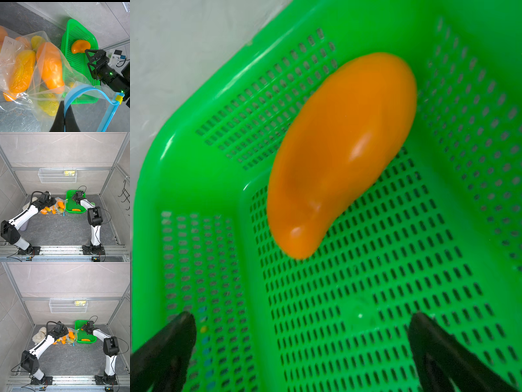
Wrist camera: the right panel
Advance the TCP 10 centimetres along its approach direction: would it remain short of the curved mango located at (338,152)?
Nope.

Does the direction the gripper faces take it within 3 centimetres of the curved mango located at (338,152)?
Nope.

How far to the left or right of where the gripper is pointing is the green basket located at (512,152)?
Something like 10.3 centimetres right.

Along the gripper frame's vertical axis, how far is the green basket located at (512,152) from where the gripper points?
Estimate: 5.7 centimetres up.

